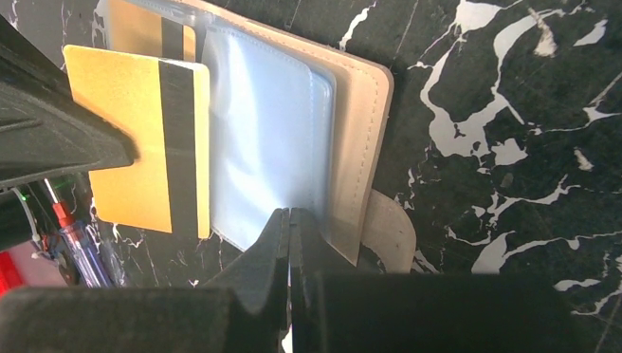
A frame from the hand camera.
Tell me how far into the scene the spot at pixel column 132, row 177 sits, measured from the camera. [millimetres] Answer in a sentence.
Answer:
The picture puts the spot at pixel column 132, row 177 at a depth of 173 mm.
checking depth order, the spot at pixel column 576, row 43 or the spot at pixel column 35, row 24 nearer the camera? Answer in a sentence.
Answer:
Between the spot at pixel column 576, row 43 and the spot at pixel column 35, row 24, the one closer to the camera is the spot at pixel column 576, row 43.
More than 90 mm between the camera and the spot at pixel column 320, row 129?
Answer:
Yes.
Determine the additional camera distance of the spot at pixel column 208, row 112 over the spot at pixel column 427, row 71. [millimetres] Answer in a sentence.
Answer:
Behind the spot at pixel column 427, row 71, at a greater camera distance, sits the spot at pixel column 208, row 112, by 50 mm.
Give me the depth of the spot at pixel column 424, row 138. [millimetres] Answer in a sentence.
Answer:
The distance from the camera to the spot at pixel column 424, row 138 comes out to 115 mm.
Distance of the spot at pixel column 427, row 71 relative to the spot at pixel column 35, row 24, in millimetres? Answer in a sentence.
Answer:
Measured point to point, the spot at pixel column 35, row 24 and the spot at pixel column 427, row 71 are 298 mm apart.
